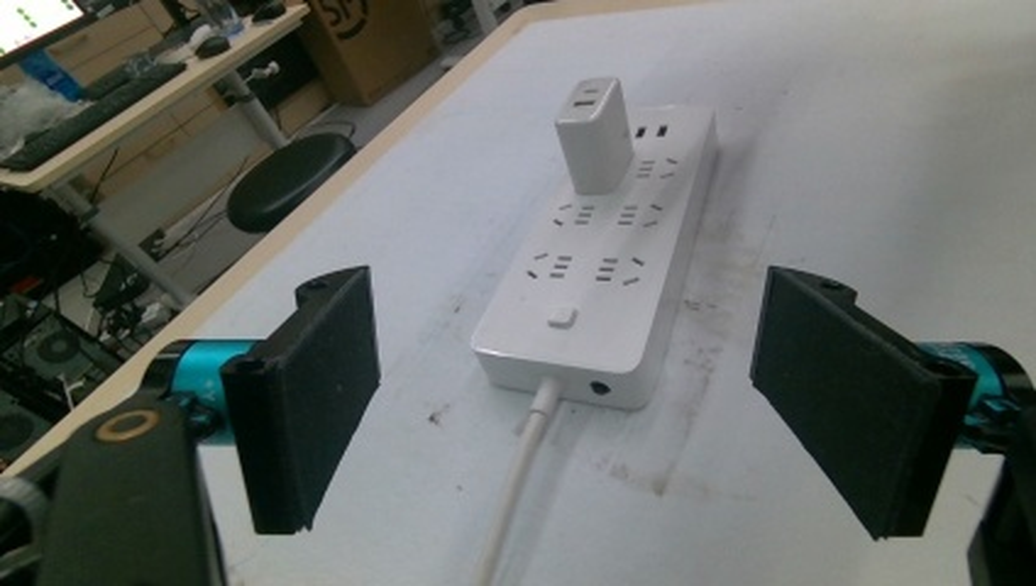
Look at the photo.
<question>Give three numbers, x, y, z, in cm: the position of the power strip relative to the camera, with axes x right, y down, z forward.</question>
<answer>(2.8, 1.3, 25.2)</answer>
